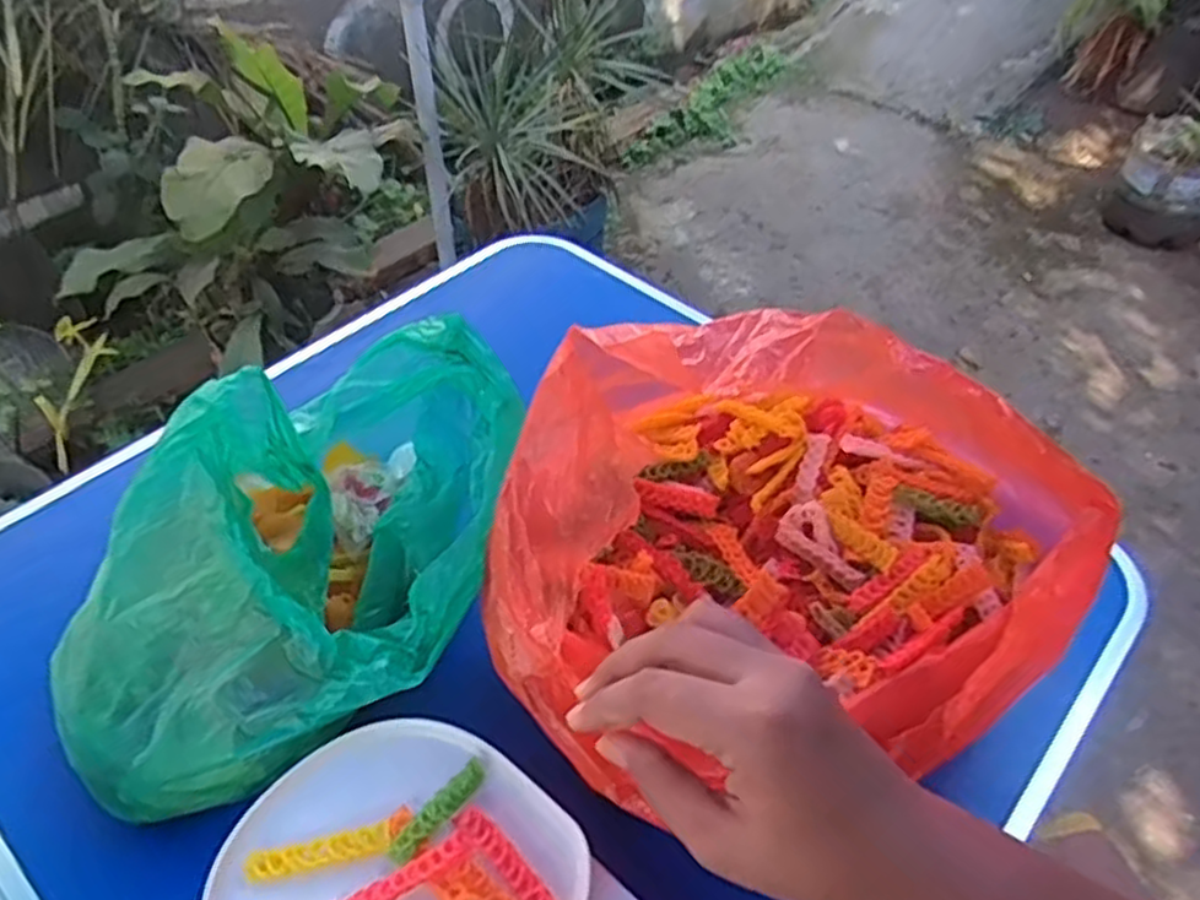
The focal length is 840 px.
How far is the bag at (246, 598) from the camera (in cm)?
45.5
